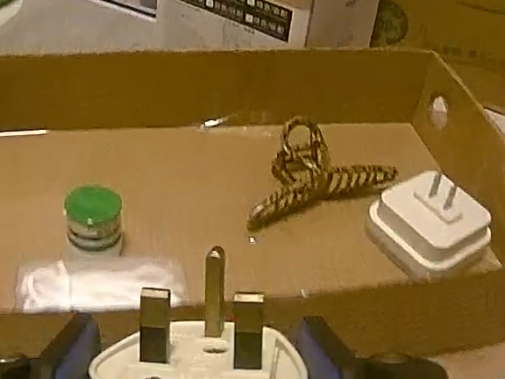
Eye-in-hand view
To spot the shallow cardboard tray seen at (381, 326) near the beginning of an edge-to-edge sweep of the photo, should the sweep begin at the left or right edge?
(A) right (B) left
(A)
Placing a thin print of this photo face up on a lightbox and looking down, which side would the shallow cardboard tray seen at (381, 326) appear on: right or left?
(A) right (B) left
(A)
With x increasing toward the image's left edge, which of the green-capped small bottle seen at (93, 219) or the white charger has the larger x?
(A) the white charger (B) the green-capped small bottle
(B)
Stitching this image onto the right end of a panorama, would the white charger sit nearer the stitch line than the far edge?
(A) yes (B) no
(B)
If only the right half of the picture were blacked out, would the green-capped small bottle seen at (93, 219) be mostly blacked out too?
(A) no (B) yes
(A)
